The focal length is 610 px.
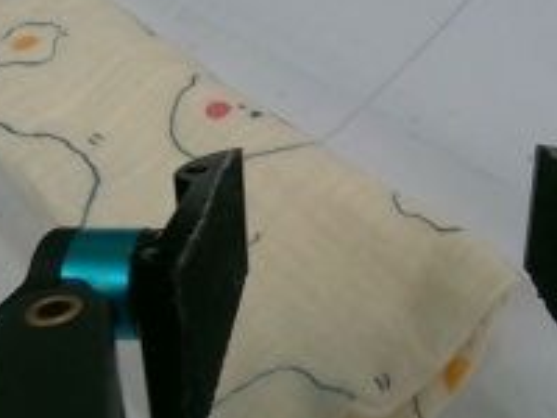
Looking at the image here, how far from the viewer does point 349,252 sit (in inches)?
5.76

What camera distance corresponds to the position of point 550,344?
141 mm

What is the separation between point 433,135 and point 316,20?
0.238 feet

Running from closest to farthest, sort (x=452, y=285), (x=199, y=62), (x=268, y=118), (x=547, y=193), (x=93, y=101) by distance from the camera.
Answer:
(x=547, y=193), (x=452, y=285), (x=268, y=118), (x=93, y=101), (x=199, y=62)

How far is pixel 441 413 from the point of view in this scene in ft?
0.47

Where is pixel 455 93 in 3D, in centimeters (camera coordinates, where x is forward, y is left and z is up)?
(18.7, -5.6, 3.7)

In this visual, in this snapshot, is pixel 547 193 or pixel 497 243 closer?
pixel 547 193

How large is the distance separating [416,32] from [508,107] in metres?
0.05

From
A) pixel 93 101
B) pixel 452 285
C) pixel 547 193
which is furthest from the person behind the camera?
pixel 93 101

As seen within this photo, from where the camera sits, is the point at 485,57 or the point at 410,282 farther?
the point at 485,57

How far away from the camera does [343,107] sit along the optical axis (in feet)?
0.65

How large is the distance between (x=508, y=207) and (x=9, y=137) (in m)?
0.16

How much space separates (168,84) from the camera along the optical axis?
0.20 meters

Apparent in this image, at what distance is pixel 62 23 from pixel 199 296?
0.19 metres

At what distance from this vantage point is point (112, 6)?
0.788 ft

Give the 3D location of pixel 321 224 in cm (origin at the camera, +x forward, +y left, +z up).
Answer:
(15.3, -1.1, -0.4)

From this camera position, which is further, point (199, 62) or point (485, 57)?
point (199, 62)

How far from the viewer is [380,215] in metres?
0.15

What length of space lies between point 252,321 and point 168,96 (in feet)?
0.28

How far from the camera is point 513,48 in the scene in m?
0.19

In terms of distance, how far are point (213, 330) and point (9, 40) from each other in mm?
194

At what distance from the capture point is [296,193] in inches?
6.27

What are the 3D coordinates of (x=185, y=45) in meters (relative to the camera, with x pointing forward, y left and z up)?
(0.241, 0.037, 0.065)
